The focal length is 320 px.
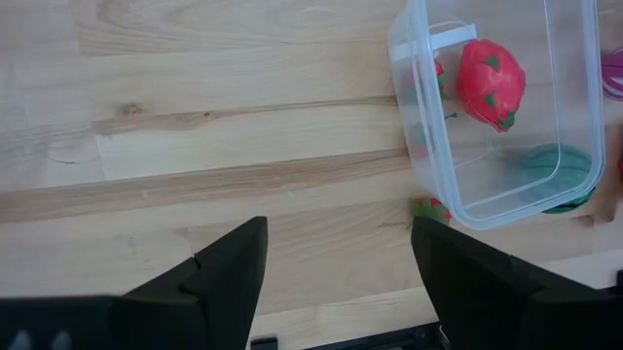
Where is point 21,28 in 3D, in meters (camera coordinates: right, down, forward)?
(-0.207, -0.106, 0.221)

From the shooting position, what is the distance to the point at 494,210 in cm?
23.5

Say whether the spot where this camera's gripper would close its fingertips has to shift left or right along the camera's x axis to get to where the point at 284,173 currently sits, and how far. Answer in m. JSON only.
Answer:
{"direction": "left", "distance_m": 0.035}

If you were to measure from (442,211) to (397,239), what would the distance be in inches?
2.06

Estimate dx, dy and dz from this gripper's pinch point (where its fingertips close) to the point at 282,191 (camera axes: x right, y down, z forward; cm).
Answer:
(-3.7, -0.8, 16.3)

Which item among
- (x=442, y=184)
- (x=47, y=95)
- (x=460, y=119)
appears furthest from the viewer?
(x=460, y=119)

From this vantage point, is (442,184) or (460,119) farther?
(460,119)

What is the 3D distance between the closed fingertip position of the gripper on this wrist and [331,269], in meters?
0.20

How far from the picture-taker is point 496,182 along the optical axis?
307 mm

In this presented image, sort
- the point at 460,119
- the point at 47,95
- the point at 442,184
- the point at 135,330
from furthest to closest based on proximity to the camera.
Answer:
the point at 460,119 → the point at 47,95 → the point at 442,184 → the point at 135,330

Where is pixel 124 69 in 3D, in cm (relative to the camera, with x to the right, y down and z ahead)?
(-14.4, -8.2, 23.6)

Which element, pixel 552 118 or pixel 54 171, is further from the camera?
pixel 552 118

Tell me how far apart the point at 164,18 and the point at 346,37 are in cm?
14.2

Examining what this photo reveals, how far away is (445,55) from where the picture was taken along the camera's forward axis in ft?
0.91

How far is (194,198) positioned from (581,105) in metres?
0.38

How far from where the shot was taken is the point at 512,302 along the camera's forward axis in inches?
2.37

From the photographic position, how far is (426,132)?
21.9cm

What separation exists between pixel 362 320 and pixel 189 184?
0.683 ft

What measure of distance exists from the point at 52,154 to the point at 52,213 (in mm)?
47

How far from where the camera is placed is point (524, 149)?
0.31 meters

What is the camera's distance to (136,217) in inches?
10.08

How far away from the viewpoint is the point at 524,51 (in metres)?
0.29

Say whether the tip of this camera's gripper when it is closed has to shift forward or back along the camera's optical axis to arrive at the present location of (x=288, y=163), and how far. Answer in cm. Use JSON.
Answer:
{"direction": "forward", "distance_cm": 16.0}

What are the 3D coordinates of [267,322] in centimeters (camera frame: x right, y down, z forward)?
(-4.4, 13.4, 29.2)

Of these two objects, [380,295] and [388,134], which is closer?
[388,134]

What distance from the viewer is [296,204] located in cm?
27.7

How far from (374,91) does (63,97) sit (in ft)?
0.80
